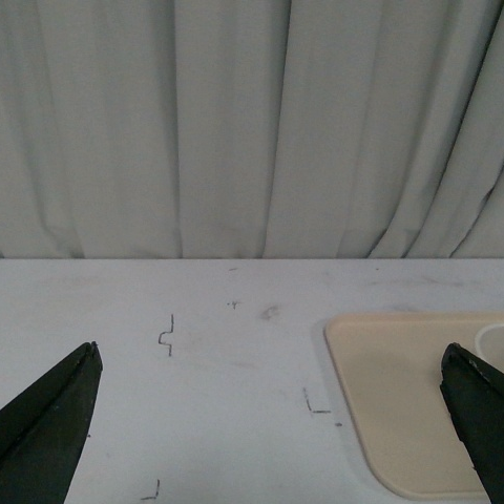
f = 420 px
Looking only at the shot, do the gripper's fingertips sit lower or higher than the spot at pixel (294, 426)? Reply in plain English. In the shot, the gripper's fingertips appear higher than the spot at pixel (294, 426).
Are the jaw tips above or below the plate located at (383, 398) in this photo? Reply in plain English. The jaw tips appear above the plate located at (383, 398) in the photo.
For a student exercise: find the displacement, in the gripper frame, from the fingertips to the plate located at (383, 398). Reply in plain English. It's 0.147 m to the right, 0.252 m down and 0.206 m forward.
